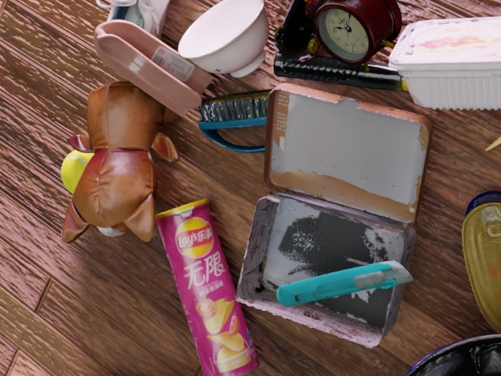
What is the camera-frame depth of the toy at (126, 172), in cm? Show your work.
Opposite edges: (126, 81), (114, 236)
Actual size across the view ≈ 18.9 cm
Size in pixels = √((126 − 114)² + (236 − 81)²) = 155 px
Focal length ≈ 740 px
Distance = focal length × actual size ÷ size in pixels = 740 × 18.9 ÷ 155 = 90.2 cm
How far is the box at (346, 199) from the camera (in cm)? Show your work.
Opposite edges: (351, 97), (314, 328)
Actual size across the view ≈ 25.7 cm
Size in pixels = √((351 − 314)² + (328 − 97)²) = 234 px
Distance = focal length × actual size ÷ size in pixels = 740 × 25.7 ÷ 234 = 81.3 cm
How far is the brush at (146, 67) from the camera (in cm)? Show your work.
Opposite edges: (95, 28), (202, 100)
Actual size across the view ≈ 15.0 cm
Size in pixels = √((202 − 95)² + (100 − 28)²) = 129 px
Distance = focal length × actual size ÷ size in pixels = 740 × 15.0 ÷ 129 = 86.0 cm
